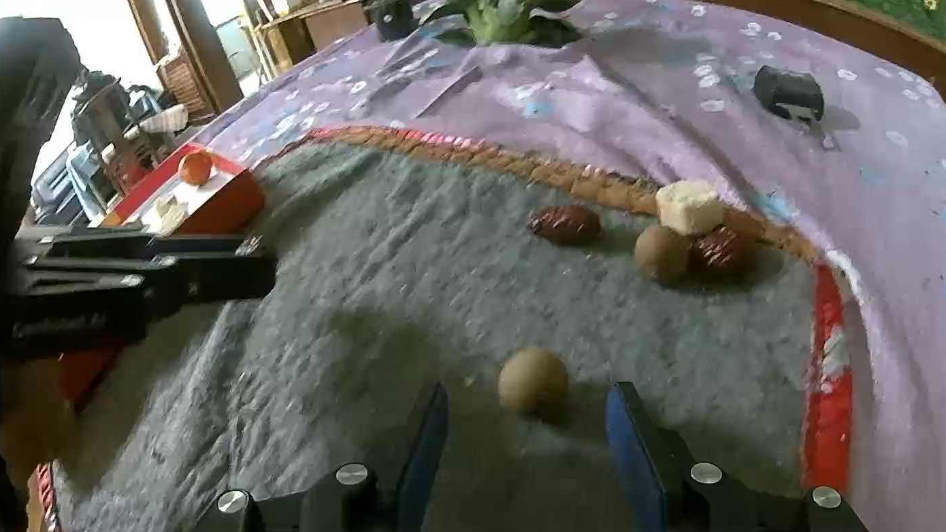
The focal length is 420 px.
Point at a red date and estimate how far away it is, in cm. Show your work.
Pixel: (564, 224)
Edges: (527, 226), (601, 226)
Apparent size = 601 - 527 = 74 px
Actual size ~ 3.3 cm
Depth = focal length * actual size / apparent size = 420 * 3.3 / 74 = 18.7 cm
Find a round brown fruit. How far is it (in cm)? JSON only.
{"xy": [533, 381], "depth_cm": 12.3}
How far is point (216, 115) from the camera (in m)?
2.88
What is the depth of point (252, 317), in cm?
18.6
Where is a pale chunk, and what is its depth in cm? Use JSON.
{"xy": [690, 206], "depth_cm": 15.3}
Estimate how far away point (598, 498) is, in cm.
11.5
